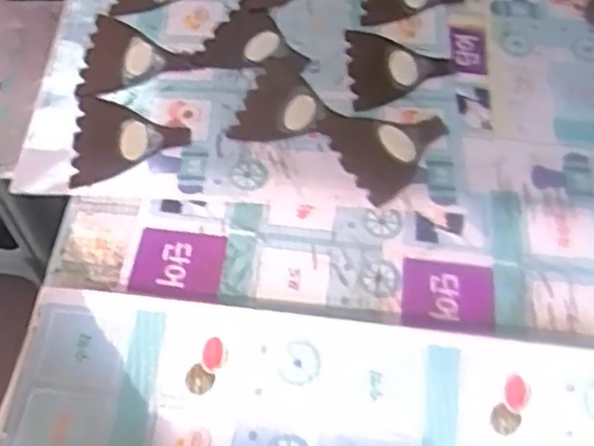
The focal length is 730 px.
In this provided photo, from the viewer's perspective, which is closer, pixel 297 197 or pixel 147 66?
pixel 297 197

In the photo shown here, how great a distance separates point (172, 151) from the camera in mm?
790

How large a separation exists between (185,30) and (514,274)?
498 mm

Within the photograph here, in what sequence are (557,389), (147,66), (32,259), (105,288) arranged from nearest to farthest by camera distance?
(557,389), (105,288), (147,66), (32,259)

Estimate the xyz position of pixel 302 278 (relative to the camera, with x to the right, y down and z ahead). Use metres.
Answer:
(0.005, 0.053, 0.703)

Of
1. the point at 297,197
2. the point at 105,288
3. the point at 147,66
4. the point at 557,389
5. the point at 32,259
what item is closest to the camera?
the point at 557,389

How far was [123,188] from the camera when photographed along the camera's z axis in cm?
75.3

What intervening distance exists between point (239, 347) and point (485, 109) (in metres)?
0.396

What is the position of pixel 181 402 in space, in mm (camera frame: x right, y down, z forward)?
(-99, 152, 630)

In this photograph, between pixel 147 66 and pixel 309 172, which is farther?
pixel 147 66

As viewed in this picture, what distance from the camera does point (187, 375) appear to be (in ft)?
2.096

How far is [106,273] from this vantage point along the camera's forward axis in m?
0.701

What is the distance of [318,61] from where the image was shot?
2.852ft

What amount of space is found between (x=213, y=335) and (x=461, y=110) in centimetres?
38.4

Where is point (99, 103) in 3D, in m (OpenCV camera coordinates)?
(-0.226, -0.136, 0.823)

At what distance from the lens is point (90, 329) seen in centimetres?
65.5

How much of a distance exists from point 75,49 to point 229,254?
13.73 inches

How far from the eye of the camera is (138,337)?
25.62 inches

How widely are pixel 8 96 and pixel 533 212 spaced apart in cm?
90.8

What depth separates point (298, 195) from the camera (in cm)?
75.1

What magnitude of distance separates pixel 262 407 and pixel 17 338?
43.15 inches

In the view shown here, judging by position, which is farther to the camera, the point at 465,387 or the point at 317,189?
the point at 317,189

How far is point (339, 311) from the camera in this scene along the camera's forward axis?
0.670 m
